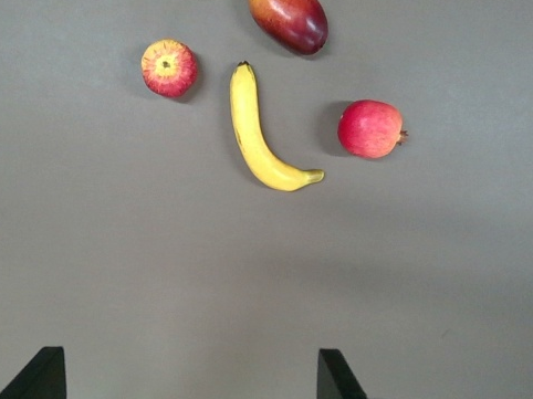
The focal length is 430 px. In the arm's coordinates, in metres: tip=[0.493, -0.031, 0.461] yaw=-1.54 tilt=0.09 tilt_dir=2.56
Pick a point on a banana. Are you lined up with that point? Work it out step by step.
Banana: at (279, 176)
Going straight down, the gripper lands at: (228, 199)
Gap right in the image ≈ 0.071 m
Gap up in the image ≈ 0.037 m
Image right, in the arm's axes = (cos(yaw), sin(yaw)) = (cos(-1.54), sin(-1.54)) = (0.031, -1.000)
Image up, in the arm's axes = (-sin(yaw), cos(yaw)) = (1.000, 0.031)
Move = gap right * image right + gap up * image up = 0.071 * (0.031, -1.000) + 0.037 * (1.000, 0.031) = (0.039, -0.070) m
Target = tip + move = (0.493, -0.031) + (0.039, -0.070) = (0.532, -0.101) m
Length of the move = sqrt(0.039^2 + (-0.070)^2) = 0.080 m
Lined up (within 0.02 m)? 0.080 >= 0.02, so no
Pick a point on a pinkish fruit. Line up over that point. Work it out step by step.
Pinkish fruit: at (370, 124)
Going straight down, the gripper lands at: (228, 199)
Gap right in the image ≈ 0.180 m
Gap up in the image ≈ 0.102 m
Image right, in the arm's axes = (cos(yaw), sin(yaw)) = (cos(-1.54), sin(-1.54)) = (0.031, -1.000)
Image up, in the arm's axes = (-sin(yaw), cos(yaw)) = (1.000, 0.031)
Move = gap right * image right + gap up * image up = 0.180 * (0.031, -1.000) + 0.102 * (1.000, 0.031) = (0.108, -0.177) m
Target = tip + move = (0.493, -0.031) + (0.108, -0.177) = (0.601, -0.208) m
Length of the move = sqrt(0.108^2 + (-0.177)^2) = 0.207 m
Already lined up (within 0.02 m)? 0.207 >= 0.02, so no
